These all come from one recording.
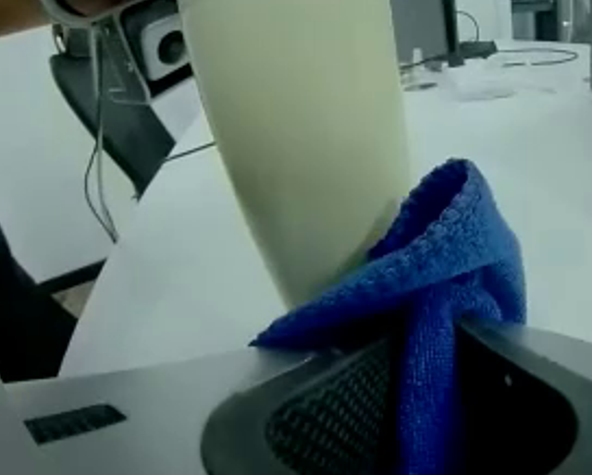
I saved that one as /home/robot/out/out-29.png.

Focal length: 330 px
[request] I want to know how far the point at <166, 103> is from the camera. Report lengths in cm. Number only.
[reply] 153.1
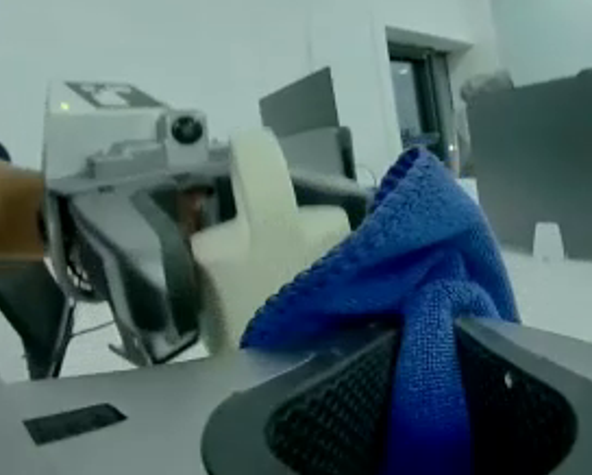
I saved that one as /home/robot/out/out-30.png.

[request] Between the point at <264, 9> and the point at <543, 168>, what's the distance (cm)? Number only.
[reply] 178.8
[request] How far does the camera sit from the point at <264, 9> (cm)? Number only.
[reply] 159.7
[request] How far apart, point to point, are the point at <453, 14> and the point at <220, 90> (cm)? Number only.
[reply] 212.9
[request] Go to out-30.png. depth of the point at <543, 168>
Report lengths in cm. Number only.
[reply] 33.4
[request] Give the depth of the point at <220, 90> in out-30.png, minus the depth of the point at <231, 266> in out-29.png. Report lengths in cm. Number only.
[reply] 134.2
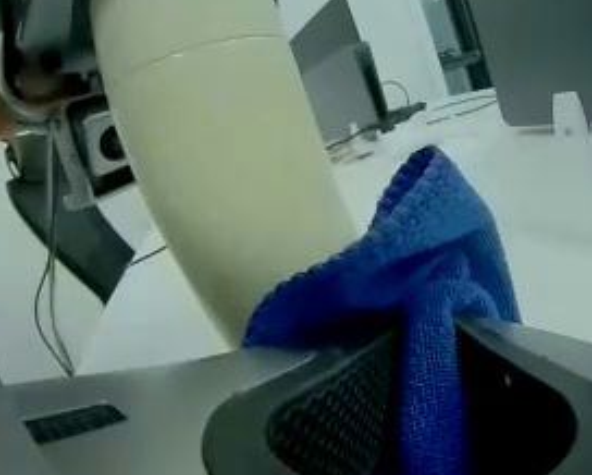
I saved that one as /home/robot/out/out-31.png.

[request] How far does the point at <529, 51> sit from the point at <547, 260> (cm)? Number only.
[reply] 30.0
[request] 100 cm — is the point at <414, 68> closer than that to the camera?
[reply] No.
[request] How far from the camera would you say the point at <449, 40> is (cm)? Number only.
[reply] 216.7
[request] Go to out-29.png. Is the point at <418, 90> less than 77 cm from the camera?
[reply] Yes.
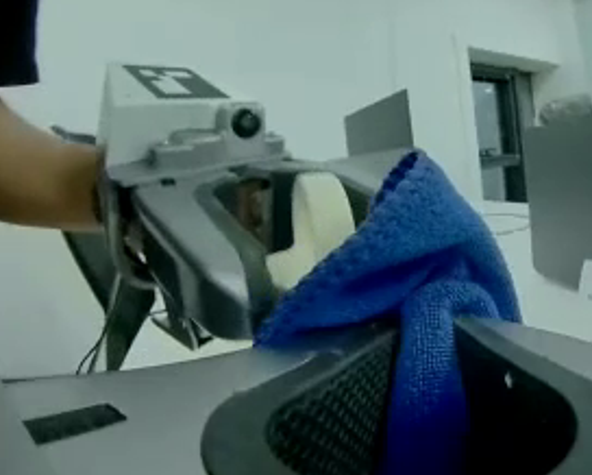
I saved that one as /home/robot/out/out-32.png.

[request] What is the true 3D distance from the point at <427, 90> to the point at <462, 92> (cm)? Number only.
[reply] 29.2
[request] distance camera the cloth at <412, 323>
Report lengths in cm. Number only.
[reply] 9.1
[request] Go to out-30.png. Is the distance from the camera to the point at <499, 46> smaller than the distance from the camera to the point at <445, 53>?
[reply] Yes.
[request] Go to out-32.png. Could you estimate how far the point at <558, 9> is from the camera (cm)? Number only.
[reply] 177.4
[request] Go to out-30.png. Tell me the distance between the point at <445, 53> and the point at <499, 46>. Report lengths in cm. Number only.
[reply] 57.8
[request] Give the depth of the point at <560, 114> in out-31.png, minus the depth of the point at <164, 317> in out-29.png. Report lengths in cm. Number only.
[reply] 4.4
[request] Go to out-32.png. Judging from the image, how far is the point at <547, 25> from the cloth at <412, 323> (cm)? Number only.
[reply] 326.3
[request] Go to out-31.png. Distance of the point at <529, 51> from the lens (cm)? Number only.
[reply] 28.3
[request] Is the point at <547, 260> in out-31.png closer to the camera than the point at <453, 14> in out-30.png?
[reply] Yes.
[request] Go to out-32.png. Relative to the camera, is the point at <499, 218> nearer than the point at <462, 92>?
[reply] Yes.
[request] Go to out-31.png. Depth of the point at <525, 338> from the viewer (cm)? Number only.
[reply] 6.8
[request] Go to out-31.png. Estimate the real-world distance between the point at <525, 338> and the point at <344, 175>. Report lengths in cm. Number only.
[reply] 55.6
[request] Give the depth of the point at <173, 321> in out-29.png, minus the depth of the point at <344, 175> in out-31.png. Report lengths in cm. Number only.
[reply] -37.0
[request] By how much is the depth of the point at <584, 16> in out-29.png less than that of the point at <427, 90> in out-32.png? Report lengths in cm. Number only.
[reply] 97.9
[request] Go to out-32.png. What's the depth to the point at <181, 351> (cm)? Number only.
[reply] 47.0
